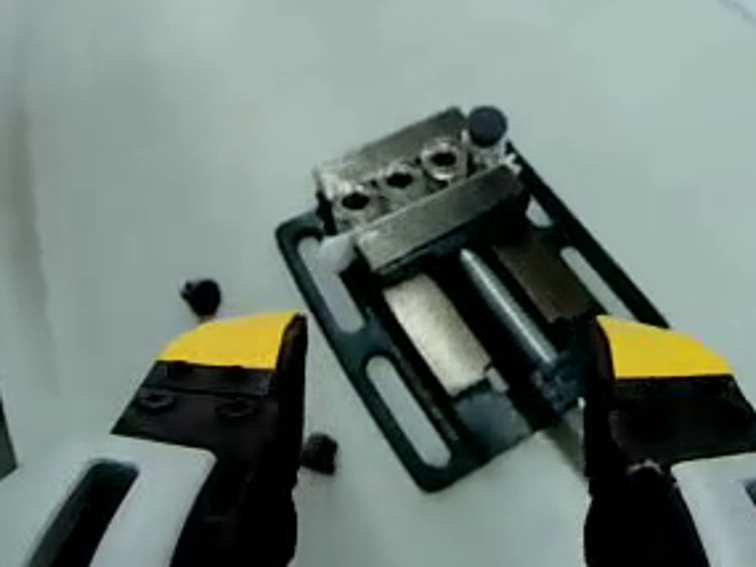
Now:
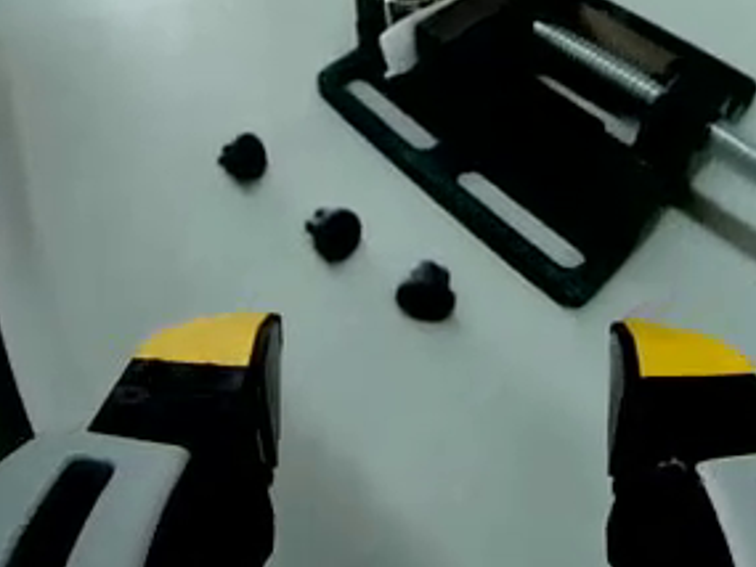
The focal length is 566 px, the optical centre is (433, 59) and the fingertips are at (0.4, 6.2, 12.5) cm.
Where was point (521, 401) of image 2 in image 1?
[379, 558]
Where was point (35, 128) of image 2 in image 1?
[38, 198]
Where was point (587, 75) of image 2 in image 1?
[491, 319]
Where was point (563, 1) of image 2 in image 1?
[499, 228]
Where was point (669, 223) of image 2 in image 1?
[533, 444]
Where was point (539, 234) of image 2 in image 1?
[418, 429]
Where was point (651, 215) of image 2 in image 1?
[513, 441]
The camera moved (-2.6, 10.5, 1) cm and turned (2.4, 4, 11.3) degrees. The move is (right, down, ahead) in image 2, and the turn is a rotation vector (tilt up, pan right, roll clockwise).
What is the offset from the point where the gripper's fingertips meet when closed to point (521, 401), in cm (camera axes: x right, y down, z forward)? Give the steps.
Match in image 1: (379, 558)
Lens distortion: too large to triangulate
Depth by eye ≈ 14.6 cm
Right of the camera ≈ 2.6 cm
Down from the camera ≈ 10.3 cm
Offset = (right, down, depth) − fingertips = (2.6, 10.3, 14.6) − (0.4, 6.2, 12.5) = (2.2, 4.1, 2.1) cm
Between the fingers? no
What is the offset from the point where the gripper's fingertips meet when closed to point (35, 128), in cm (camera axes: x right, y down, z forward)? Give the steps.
Match in image 1: (38, 198)
Lens distortion: too large to triangulate
Depth by eye ≈ 24.7 cm
Right of the camera ≈ -21.3 cm
Down from the camera ≈ 3.7 cm
Offset = (right, down, depth) − fingertips = (-21.3, 3.7, 24.7) − (0.4, 6.2, 12.5) = (-21.7, -2.5, 12.2) cm
Between the fingers? no
